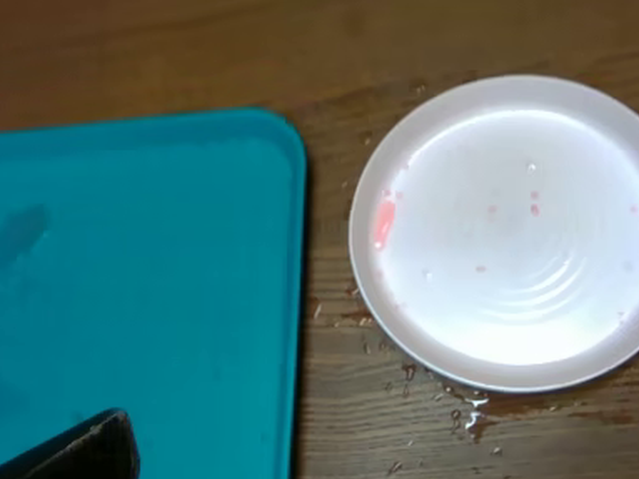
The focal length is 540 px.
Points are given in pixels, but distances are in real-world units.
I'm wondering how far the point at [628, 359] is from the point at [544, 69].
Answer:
190 millimeters
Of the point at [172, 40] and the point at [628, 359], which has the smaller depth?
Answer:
the point at [628, 359]
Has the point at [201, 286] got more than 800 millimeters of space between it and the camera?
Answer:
no
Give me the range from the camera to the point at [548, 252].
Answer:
290 millimeters
